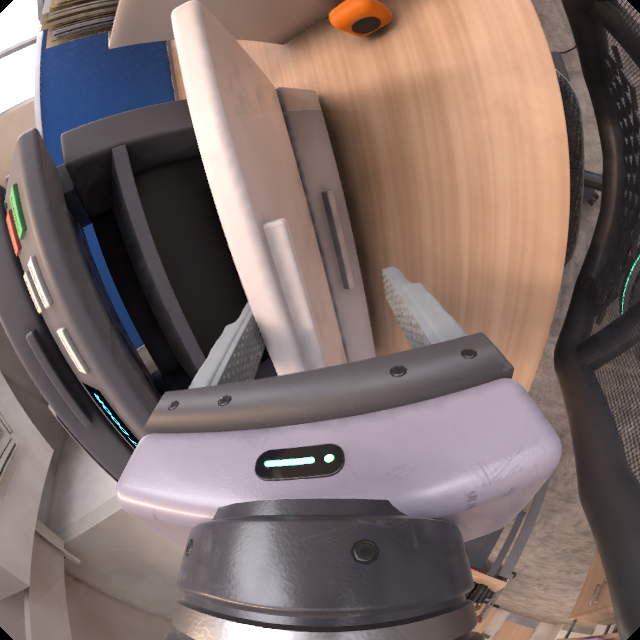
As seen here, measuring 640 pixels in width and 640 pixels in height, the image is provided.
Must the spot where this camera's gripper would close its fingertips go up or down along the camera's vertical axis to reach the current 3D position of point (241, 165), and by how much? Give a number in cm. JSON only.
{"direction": "up", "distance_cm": 6.4}

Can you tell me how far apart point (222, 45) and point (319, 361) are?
0.226m

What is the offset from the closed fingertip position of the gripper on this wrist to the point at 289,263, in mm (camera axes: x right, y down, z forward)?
(-21, -17, -37)

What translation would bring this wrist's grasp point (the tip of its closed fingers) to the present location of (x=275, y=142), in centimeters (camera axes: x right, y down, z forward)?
(-4.2, -13.9, 1.0)

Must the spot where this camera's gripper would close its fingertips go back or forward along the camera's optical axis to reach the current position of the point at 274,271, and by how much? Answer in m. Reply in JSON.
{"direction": "back", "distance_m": 0.038}

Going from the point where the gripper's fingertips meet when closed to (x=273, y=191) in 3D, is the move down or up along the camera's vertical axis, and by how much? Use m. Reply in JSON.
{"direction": "up", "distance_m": 0.074}

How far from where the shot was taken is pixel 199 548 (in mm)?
30

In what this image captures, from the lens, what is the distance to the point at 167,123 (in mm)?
189

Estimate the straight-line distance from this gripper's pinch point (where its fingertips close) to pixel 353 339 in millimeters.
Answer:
238

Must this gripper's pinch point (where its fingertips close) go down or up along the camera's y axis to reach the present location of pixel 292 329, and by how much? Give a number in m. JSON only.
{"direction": "down", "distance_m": 0.021}

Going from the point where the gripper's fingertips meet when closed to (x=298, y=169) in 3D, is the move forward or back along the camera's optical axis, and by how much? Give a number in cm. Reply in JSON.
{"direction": "forward", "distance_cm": 10.7}

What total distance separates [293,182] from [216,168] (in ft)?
0.475

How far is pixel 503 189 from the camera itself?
209 millimetres

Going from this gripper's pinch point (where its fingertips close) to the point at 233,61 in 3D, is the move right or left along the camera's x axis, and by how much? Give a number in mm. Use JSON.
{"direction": "left", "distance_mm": 62}

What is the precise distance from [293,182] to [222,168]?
14.5cm

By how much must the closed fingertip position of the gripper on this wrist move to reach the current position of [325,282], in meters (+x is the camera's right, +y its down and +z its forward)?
(0.004, -0.031, 0.145)

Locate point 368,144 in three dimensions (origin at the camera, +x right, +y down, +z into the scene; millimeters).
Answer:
(63, -229, 293)

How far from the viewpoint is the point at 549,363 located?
2.723 ft

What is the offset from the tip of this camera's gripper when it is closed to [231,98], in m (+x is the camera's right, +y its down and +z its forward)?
(-0.054, -0.111, -0.076)

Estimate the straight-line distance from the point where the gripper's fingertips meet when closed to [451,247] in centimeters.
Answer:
20.3
